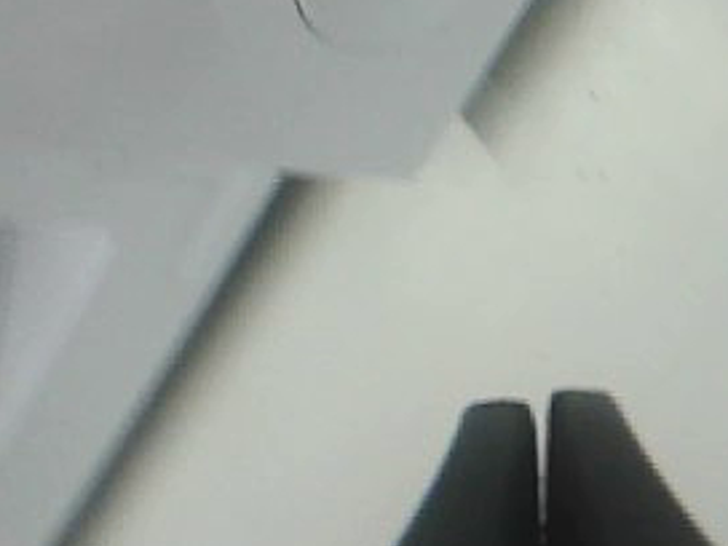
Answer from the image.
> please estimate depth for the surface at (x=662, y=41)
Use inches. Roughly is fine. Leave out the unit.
8
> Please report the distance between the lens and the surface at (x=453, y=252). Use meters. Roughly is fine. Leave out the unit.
0.25
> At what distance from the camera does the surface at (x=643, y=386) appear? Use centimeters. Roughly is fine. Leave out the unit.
21
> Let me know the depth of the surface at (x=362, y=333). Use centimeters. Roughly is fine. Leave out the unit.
27
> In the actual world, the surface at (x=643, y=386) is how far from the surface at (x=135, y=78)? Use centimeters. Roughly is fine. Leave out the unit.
9
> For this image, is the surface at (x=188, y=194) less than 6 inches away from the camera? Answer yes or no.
no
